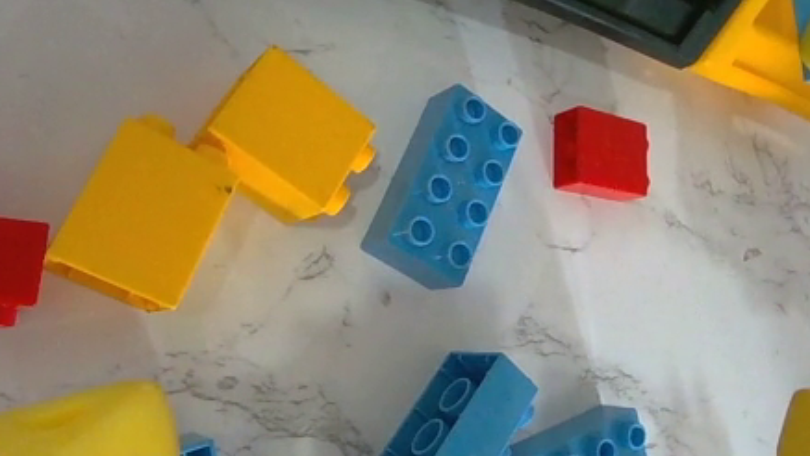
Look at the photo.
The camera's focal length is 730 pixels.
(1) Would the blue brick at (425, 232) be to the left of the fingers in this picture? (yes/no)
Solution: Yes
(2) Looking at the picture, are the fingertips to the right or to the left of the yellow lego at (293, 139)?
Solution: right
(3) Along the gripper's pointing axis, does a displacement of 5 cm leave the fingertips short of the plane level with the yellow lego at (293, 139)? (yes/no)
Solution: Yes
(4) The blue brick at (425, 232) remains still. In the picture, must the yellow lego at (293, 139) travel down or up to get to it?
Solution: down
